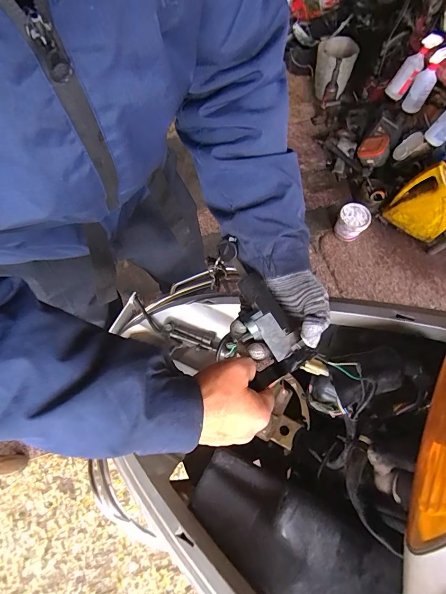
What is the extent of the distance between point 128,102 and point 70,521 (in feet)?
4.053

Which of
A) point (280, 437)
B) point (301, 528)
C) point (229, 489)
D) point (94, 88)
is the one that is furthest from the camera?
point (280, 437)

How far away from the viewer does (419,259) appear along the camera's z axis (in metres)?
1.356

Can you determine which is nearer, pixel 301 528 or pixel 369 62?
pixel 301 528

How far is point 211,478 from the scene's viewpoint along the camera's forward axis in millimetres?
450

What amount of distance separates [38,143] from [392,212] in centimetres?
144.0

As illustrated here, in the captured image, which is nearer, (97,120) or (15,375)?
(97,120)

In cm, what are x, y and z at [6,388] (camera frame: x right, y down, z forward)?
(-14.7, 6.2, 22.4)

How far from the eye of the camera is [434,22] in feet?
3.863

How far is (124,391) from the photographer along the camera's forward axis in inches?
9.80

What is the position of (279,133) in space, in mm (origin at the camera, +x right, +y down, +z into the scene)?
(60, -175, 352)

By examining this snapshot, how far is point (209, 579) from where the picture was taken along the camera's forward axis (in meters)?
0.371

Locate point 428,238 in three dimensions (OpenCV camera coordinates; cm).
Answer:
(82.9, -23.8, 133.6)

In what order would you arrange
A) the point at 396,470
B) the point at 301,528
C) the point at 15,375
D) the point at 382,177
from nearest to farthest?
1. the point at 15,375
2. the point at 396,470
3. the point at 301,528
4. the point at 382,177

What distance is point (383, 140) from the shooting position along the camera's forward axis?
1432mm

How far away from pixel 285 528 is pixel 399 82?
1.586m

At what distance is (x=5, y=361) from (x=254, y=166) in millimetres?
282

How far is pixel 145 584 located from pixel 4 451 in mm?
602

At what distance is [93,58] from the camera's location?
6.51 inches

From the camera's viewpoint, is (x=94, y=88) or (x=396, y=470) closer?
(x=94, y=88)

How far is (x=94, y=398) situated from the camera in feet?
0.784

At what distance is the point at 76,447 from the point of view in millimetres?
248

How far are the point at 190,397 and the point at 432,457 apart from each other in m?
0.172
